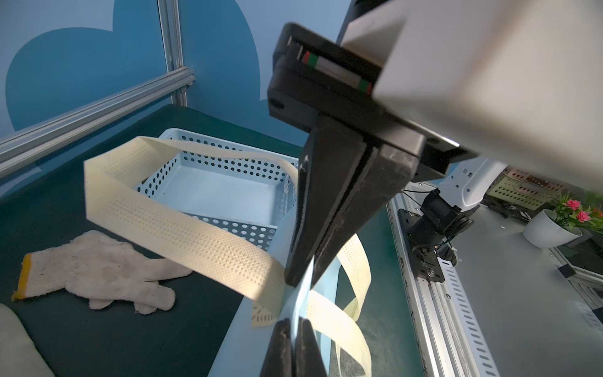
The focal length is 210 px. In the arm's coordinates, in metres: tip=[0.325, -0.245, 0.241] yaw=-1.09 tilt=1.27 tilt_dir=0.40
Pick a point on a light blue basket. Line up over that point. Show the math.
Light blue basket: at (237, 194)
Going straight down, the gripper lands at: (298, 325)
Error right in the image ~ -0.079 m
Error up in the image ~ 0.306 m
Image right, in the arm's axes = (cos(yaw), sin(yaw)) = (cos(-1.09), sin(-1.09)) = (0.462, -0.887)
Image up, in the arm's axes = (-sin(yaw), cos(yaw)) = (0.887, 0.462)
Move = error right * image right + error up * image up = -0.079 * (0.462, -0.887) + 0.306 * (0.887, 0.462) = (0.235, 0.211) m
Target = tip + move = (0.325, -0.245) + (0.235, 0.211) = (0.560, -0.034) m
Distance to move = sqrt(0.235**2 + 0.211**2) = 0.316 m
Lined up already (within 0.02 m)? 0.316 >= 0.02, so no
